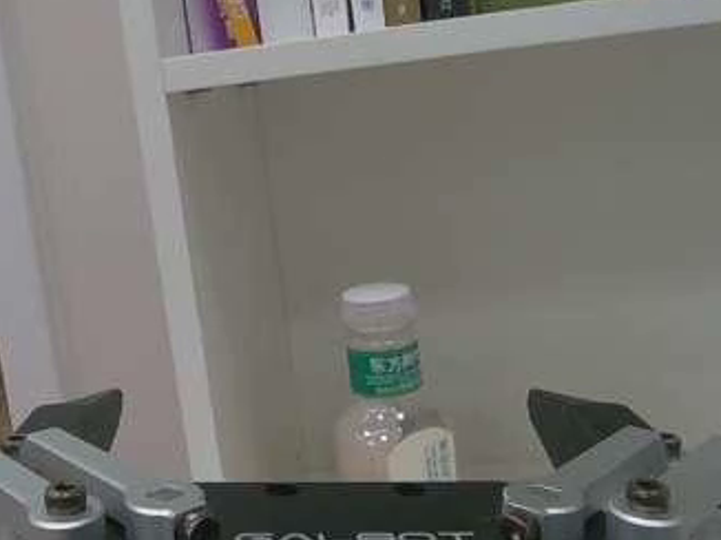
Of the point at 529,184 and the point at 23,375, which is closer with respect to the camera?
the point at 529,184

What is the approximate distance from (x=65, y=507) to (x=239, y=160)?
18.73 inches

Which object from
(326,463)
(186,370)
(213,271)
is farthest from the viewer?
(326,463)

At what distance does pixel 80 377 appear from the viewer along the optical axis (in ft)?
2.50

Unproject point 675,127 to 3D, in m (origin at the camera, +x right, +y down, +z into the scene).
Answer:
(0.232, -0.107, 0.661)

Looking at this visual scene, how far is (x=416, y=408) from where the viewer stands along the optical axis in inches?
19.68

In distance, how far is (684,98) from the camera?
656 millimetres

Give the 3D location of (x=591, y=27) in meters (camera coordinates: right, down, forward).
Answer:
(0.110, -0.117, 0.421)

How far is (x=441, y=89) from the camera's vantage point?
66.8 cm

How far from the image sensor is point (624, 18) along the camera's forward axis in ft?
1.38

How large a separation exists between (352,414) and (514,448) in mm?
267

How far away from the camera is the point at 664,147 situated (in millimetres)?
665

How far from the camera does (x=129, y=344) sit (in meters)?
0.75

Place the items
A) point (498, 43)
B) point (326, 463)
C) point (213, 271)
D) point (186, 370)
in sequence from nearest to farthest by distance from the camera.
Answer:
point (498, 43) → point (186, 370) → point (213, 271) → point (326, 463)

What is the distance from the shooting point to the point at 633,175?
0.67 metres

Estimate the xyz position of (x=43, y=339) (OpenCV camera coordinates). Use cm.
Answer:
(-27.7, 6.1, 74.2)

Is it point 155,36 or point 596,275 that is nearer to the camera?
point 155,36

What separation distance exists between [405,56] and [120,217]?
37.4 centimetres

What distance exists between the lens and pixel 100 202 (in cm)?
72.2

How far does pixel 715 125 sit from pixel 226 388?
1.342 ft

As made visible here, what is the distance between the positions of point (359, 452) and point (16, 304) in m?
0.39

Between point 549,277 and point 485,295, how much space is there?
0.167 ft

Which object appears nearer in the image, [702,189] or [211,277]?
[211,277]
